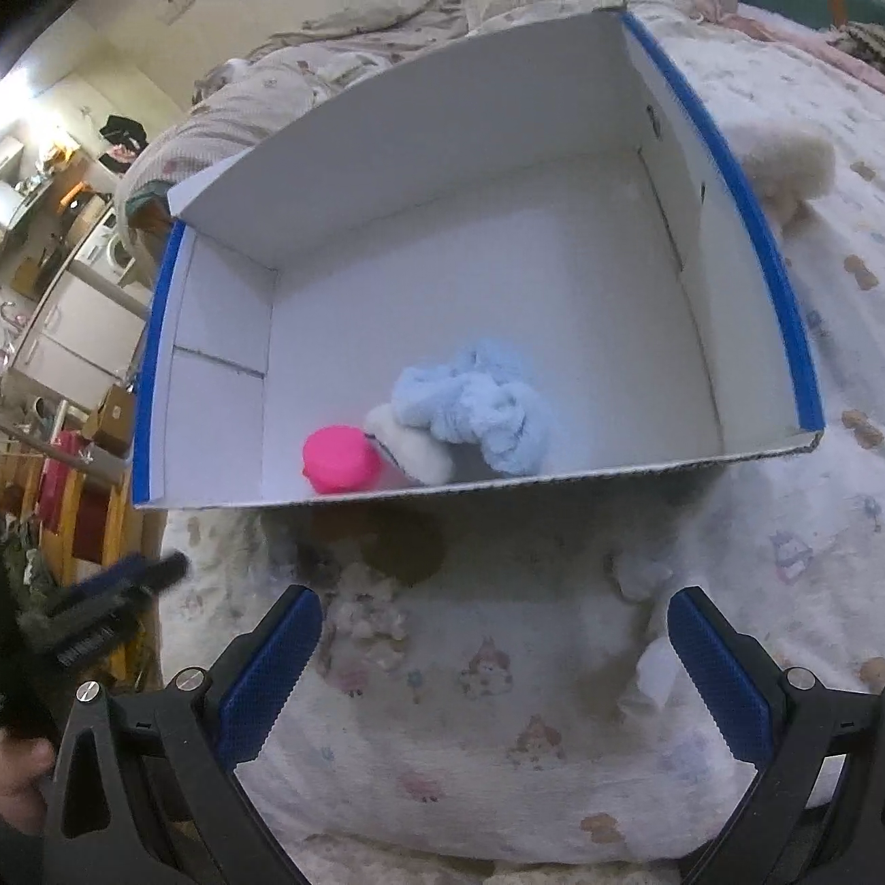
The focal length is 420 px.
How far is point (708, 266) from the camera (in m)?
0.158
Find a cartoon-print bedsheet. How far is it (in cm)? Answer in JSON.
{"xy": [494, 730], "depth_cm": 18.7}
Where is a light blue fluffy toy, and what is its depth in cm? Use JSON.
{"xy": [475, 397], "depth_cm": 18.4}
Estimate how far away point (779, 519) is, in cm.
17.2
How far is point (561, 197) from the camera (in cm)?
23.3
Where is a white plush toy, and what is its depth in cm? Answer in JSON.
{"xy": [411, 450], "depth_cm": 20.5}
